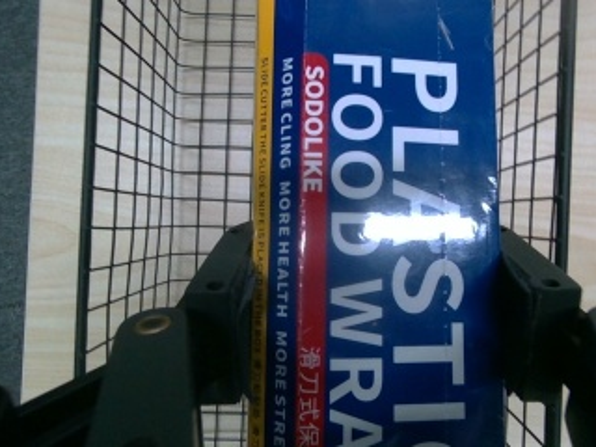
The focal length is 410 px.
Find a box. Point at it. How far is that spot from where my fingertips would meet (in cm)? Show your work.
Where the fingertips would meet: pixel (360, 250), depth ≈ 11.4 cm
Box: pixel (377, 375), depth ≈ 7.5 cm
Ahead = object depth − fingertip depth = 7.5 − 11.4 = -3.9 cm
Right of the fingertips ≈ 0.0 cm
Down from the fingertips ≈ 2.1 cm
Total distance = √(ahead² + right² + down²) = √((-3.9)² + 0.0² + 2.1²) = 4.4 cm
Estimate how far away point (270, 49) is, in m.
0.079
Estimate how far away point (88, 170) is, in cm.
12.3
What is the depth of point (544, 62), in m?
0.206
